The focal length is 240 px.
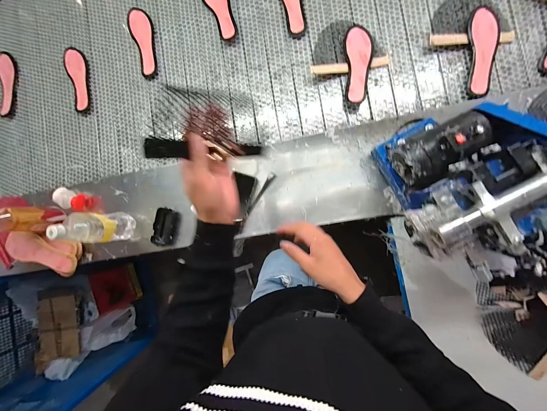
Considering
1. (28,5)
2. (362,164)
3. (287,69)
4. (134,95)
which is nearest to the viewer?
(362,164)

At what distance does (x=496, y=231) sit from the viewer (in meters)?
0.392

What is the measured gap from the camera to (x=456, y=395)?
29.9cm

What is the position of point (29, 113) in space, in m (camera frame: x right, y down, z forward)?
(-0.855, -0.320, 0.829)

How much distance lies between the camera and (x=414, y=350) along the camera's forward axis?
325mm

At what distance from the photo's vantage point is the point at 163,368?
0.279 meters

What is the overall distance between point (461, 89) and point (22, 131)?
1411 millimetres

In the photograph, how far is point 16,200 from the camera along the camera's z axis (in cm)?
87.8

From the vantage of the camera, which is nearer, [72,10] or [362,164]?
[362,164]

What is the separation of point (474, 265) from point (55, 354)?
1735 millimetres

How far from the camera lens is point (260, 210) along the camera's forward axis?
667 mm

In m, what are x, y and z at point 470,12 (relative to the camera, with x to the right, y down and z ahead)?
(0.524, -0.514, 0.632)

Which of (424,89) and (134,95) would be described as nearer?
(424,89)

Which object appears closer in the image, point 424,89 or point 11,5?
point 424,89

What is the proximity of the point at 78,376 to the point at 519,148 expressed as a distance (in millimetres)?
1813

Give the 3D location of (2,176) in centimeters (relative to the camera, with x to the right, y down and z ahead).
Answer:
(-98.6, -10.4, 86.1)

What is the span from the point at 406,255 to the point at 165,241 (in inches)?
26.31

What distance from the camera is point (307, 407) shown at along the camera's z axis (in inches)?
8.29

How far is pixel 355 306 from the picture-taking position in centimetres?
36.8

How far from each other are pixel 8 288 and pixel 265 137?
1351 mm

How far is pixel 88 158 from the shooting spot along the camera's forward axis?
777mm

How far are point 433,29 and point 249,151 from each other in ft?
2.194

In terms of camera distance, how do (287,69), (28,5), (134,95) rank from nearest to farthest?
(287,69) → (134,95) → (28,5)
